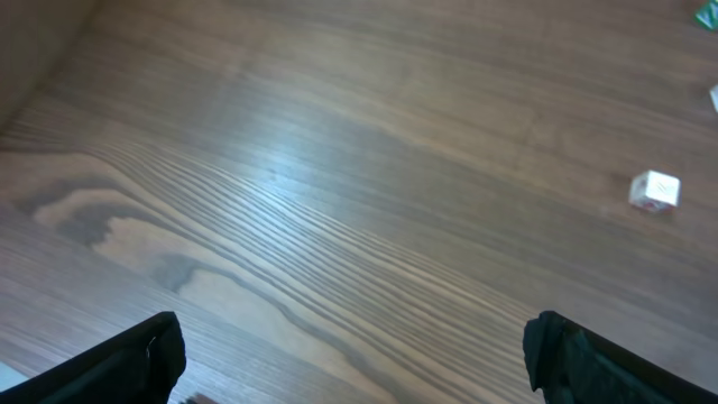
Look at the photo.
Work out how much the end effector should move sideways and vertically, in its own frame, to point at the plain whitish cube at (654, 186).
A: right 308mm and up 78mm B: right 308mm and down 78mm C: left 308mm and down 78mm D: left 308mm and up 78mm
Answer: B
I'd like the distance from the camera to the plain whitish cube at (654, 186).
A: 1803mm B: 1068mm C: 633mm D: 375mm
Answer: D
